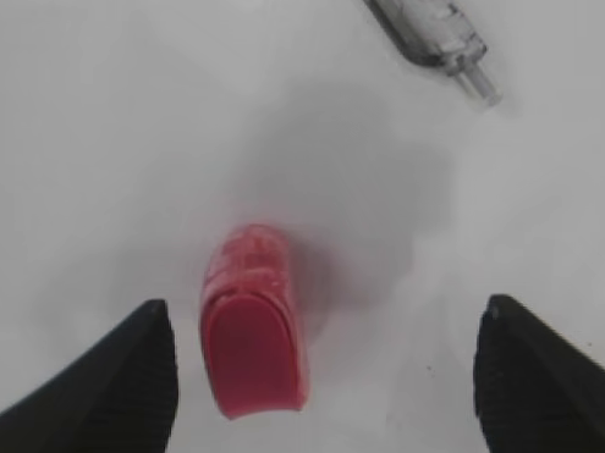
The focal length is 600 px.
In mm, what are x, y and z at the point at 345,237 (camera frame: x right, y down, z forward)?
(11, 3, 150)

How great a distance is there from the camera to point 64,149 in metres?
0.144

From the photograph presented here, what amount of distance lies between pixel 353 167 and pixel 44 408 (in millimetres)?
87

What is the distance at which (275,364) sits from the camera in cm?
12.2

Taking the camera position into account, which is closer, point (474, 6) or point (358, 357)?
point (474, 6)

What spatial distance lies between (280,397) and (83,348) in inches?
2.39

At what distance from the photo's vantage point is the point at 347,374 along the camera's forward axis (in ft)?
0.528

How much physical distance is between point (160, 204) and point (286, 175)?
0.031 meters

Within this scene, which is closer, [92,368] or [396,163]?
[92,368]

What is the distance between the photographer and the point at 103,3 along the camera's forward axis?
135mm

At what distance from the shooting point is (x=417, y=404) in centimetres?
16.3

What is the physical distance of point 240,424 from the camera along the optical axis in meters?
0.165

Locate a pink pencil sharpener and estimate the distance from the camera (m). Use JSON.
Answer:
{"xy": [254, 322], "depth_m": 0.119}

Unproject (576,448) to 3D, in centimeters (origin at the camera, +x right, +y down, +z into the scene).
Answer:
(3.6, 2.9, 8.0)

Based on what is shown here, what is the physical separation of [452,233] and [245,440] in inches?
3.08

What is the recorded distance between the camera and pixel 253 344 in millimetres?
120

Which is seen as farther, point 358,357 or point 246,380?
point 358,357

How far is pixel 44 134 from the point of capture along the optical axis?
143mm
